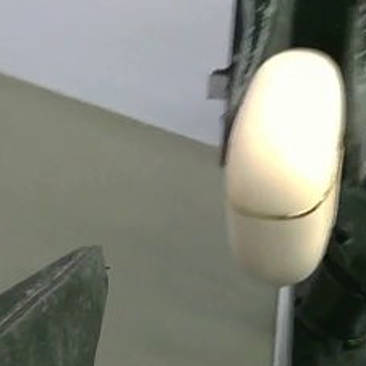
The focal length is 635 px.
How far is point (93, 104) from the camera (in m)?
0.725
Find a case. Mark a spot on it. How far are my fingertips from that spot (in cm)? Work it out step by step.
Where the fingertips would meet: at (257, 260), depth ≈ 14.9 cm
Case: at (285, 167), depth ≈ 12.2 cm
Ahead = object depth - fingertip depth = 12.2 - 14.9 = -2.7 cm
Right of the fingertips ≈ 0.5 cm
Down from the fingertips ≈ -2.1 cm
Straight-line distance = √(ahead² + right² + down²) = √((-2.7)² + 0.5² + (-2.1)²) = 3.5 cm
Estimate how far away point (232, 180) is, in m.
0.129
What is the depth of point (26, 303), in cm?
10.6
